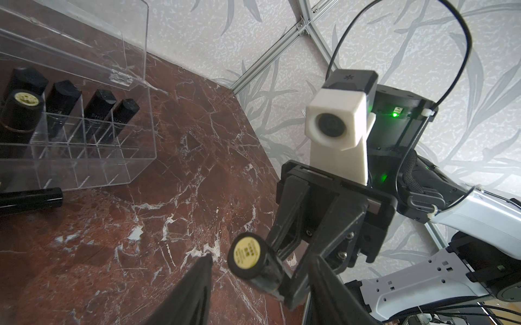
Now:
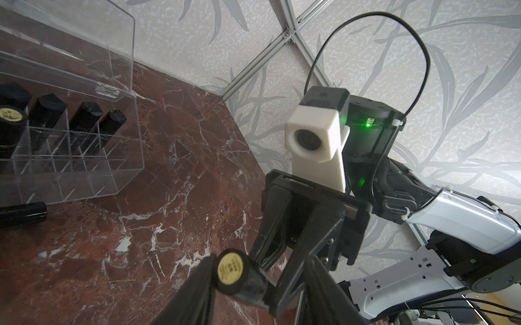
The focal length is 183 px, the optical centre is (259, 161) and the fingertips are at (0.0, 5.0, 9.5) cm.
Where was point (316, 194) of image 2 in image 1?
[336, 186]
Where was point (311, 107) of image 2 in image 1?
[335, 89]
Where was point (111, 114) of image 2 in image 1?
[124, 103]
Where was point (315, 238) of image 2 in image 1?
[335, 231]
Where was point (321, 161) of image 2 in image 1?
[344, 148]
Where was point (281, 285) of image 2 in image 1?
[297, 276]
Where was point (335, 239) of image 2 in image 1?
[355, 233]
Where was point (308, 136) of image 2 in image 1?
[331, 121]
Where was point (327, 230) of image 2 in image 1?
[348, 223]
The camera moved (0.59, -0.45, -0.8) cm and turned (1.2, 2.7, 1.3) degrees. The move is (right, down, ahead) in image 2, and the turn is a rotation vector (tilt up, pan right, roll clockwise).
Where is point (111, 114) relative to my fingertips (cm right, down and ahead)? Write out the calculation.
In image 1: (124, 103)
Lens distortion: small
With the camera's turn undone = (124, 103) rotated by (-1.2, -2.7, -1.3) degrees = (110, 108)
Disparity in y = 108 − 114 = -6 px, too small to triangulate
Depth ≈ 23.3 cm
Right of the camera ≈ -18.9 cm
Down from the camera ≈ -5.6 cm
From the fingertips = (right, down, depth) − fingertips = (-18.9, -5.6, 23.3) − (0.0, 5.0, 9.5) = (-18.9, -10.6, 13.8) cm
Between the fingers? no
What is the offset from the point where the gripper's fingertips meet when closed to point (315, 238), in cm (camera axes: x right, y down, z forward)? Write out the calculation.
In image 1: (335, 231)
Lens distortion: small
With the camera's turn undone = (335, 231) rotated by (-1.2, -2.7, -1.3) degrees = (327, 232)
Disparity in x = 327 − 315 = 12 px
Pixels from centre = 327 − 259 = 68 px
Depth = (focal length × move right − pixels from centre × move ahead) / disparity = (183 × 0.59 − 68 × (-0.8)) / 12 = (107.97 − (-54.4)) / 12 = 162.37 / 12 = 13.5 cm
Right of the camera ≈ 4.2 cm
Down from the camera ≈ 5.3 cm
From the fingertips = (right, down, depth) − fingertips = (4.2, 5.3, 13.5) − (0.0, 5.0, 9.5) = (4.2, 0.3, 4.0) cm
Between the fingers? no
